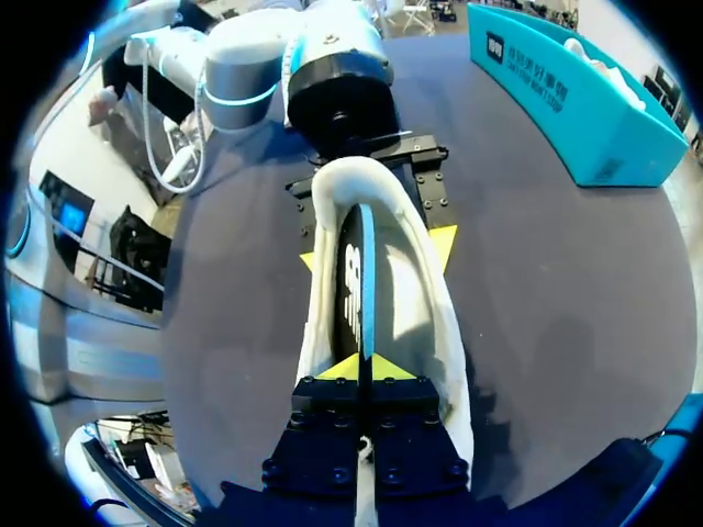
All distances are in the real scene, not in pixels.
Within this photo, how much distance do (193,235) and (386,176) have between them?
1.174ft

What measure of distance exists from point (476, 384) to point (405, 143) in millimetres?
197

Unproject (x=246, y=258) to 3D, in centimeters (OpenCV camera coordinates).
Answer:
(-14.6, -1.4, 25.3)

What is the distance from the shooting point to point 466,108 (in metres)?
0.246

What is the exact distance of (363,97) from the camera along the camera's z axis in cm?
10.8

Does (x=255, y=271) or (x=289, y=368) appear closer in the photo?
(x=289, y=368)

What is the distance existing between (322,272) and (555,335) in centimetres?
20.3

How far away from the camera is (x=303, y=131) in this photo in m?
0.129

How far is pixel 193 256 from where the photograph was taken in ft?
0.944

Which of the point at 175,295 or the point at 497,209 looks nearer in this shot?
the point at 497,209

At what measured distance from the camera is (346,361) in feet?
0.329

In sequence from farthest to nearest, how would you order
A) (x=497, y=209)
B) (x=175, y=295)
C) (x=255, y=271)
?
1. (x=175, y=295)
2. (x=255, y=271)
3. (x=497, y=209)

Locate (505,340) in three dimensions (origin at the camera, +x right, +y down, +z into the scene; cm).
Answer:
(11.7, 6.0, 16.3)

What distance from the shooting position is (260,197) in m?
0.279

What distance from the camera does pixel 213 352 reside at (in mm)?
228

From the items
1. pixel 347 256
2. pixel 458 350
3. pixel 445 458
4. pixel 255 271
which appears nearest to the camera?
pixel 445 458

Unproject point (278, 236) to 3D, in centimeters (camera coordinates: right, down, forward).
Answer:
(-10.1, -3.8, 25.0)

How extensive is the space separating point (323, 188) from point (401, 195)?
3.8 cm

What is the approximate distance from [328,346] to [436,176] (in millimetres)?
134

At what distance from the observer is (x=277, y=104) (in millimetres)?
370

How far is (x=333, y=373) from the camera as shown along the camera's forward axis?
0.302 ft

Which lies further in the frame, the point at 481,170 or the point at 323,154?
the point at 481,170

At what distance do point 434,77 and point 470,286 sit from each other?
36.3 centimetres
